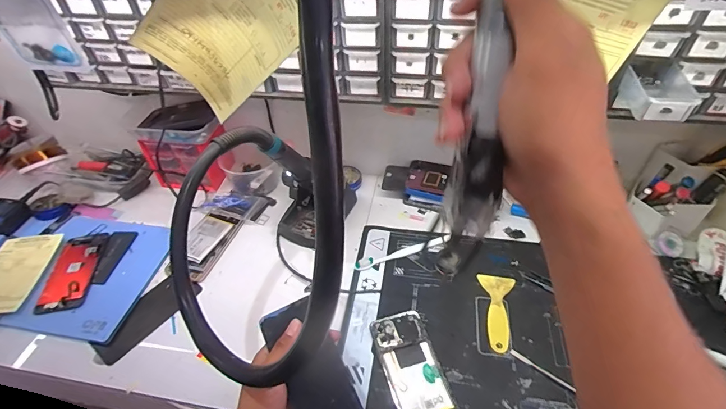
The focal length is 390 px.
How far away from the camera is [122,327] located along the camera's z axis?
0.588 m

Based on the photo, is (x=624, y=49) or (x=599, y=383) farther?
(x=624, y=49)

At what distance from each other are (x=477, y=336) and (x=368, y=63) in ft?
1.349

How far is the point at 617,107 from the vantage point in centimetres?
50.4

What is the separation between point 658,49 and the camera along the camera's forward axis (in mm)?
452

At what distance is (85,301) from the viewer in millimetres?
607

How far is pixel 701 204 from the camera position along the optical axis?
61.8 cm

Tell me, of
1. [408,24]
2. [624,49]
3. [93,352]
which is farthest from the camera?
[93,352]

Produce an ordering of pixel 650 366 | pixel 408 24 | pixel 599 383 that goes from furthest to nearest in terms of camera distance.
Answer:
1. pixel 408 24
2. pixel 599 383
3. pixel 650 366

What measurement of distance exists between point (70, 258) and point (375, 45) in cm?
61.8

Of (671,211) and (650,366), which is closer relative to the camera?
(650,366)

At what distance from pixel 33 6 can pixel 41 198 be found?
23.21 inches

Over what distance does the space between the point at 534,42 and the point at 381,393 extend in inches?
18.04

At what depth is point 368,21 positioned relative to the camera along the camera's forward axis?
493 millimetres

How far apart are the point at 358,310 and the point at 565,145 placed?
448 millimetres

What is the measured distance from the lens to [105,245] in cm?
68.1

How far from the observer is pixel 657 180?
0.629 meters

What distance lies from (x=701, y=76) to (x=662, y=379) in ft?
1.411

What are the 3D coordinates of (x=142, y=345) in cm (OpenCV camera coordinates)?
(-31.9, 20.4, 56.2)

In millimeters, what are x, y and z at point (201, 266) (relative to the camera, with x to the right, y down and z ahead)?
(-270, 102, 646)

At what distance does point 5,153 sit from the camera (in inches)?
33.18

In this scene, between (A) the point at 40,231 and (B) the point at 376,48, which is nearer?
(B) the point at 376,48

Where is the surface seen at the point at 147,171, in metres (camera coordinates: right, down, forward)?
(-0.440, -0.068, 0.791)
